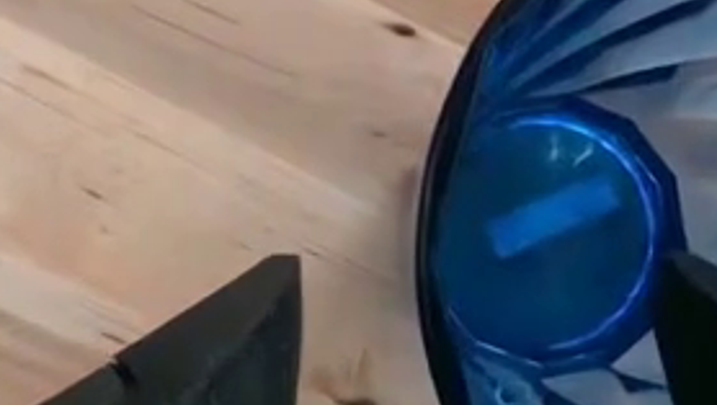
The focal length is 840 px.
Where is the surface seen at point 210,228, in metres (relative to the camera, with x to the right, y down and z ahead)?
(-0.034, 0.006, 0.197)

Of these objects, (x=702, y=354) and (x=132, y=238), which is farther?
(x=132, y=238)

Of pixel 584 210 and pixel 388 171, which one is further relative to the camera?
pixel 388 171

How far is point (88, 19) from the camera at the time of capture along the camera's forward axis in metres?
0.196

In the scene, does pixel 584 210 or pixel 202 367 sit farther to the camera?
pixel 584 210

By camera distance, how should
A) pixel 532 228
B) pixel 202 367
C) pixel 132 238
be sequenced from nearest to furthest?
pixel 202 367 → pixel 532 228 → pixel 132 238

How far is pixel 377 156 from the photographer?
20.0 centimetres

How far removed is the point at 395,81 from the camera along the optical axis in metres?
0.201

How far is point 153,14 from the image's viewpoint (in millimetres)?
197

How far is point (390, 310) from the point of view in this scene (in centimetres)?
20.0

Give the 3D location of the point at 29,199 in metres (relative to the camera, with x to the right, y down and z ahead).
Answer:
(-0.074, -0.001, 0.195)

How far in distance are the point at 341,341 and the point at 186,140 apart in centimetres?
5.9

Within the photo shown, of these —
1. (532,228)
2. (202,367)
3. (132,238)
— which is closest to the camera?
(202,367)

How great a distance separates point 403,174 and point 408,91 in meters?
0.020

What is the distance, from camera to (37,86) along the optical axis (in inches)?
7.68

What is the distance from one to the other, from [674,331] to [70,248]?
0.141 metres

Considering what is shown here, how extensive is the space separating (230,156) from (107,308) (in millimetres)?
44

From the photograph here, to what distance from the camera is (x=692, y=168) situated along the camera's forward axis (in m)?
0.117

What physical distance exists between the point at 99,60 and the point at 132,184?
30 mm

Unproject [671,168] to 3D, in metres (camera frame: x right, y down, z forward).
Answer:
(0.045, -0.005, 0.116)

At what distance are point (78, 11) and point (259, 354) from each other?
139 mm

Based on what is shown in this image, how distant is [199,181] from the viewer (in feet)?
0.647

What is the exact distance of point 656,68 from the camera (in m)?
0.115
